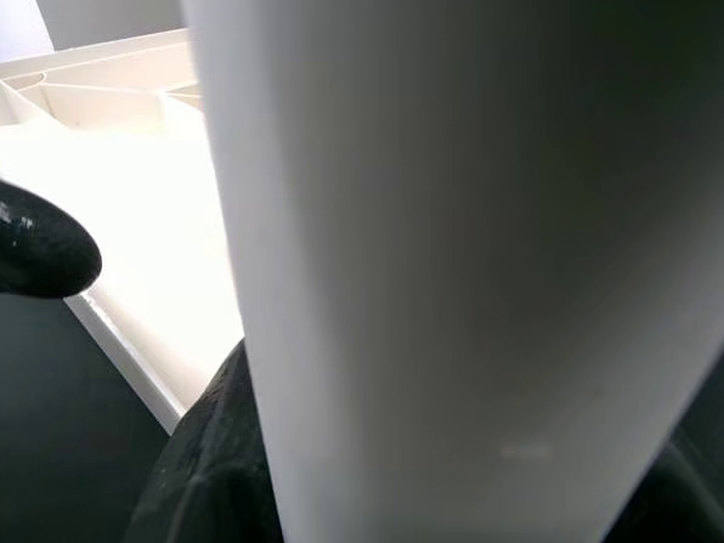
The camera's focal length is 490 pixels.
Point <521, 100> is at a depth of 1.7 inches.
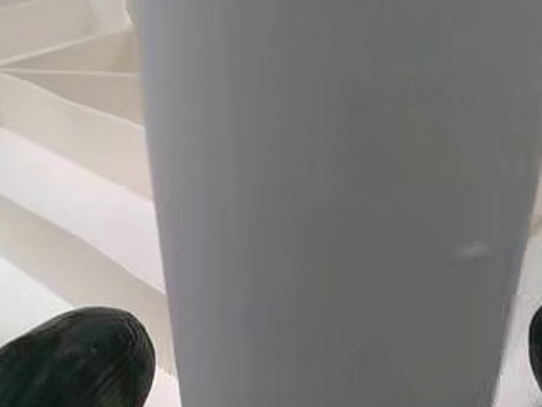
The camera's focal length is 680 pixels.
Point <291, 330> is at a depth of 2.6 inches.
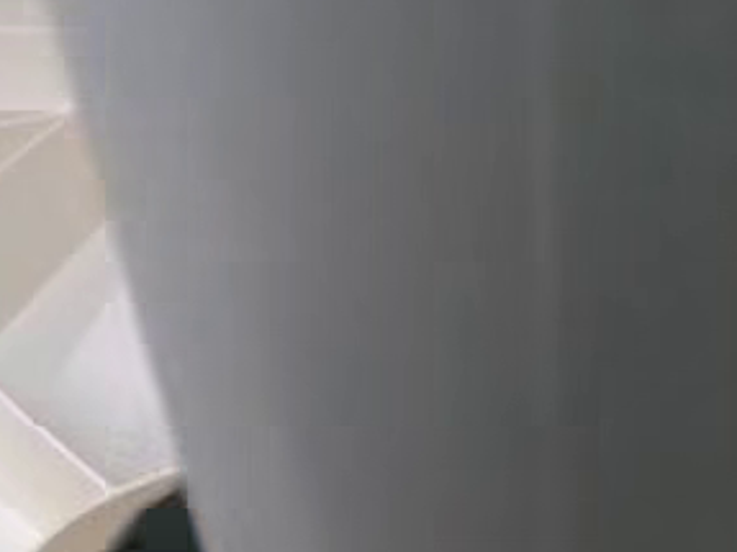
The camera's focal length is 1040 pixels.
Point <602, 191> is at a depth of 1.8 inches.
